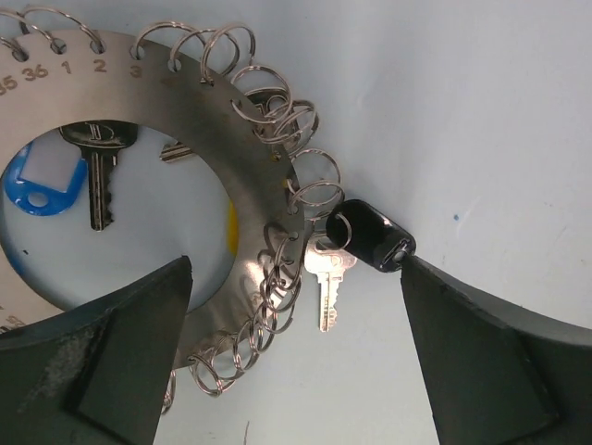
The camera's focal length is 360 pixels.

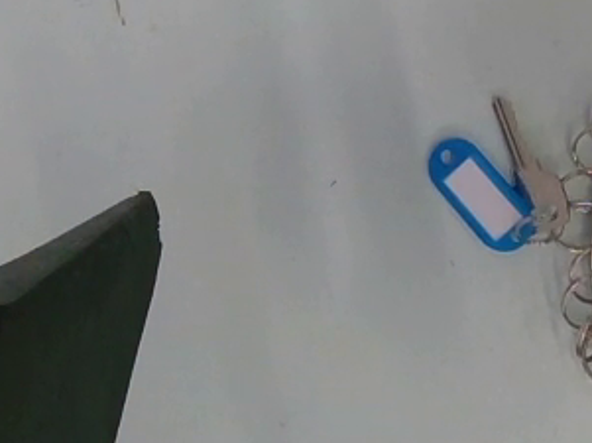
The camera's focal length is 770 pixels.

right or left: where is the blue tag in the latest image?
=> right
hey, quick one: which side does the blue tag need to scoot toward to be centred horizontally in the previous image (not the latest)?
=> right
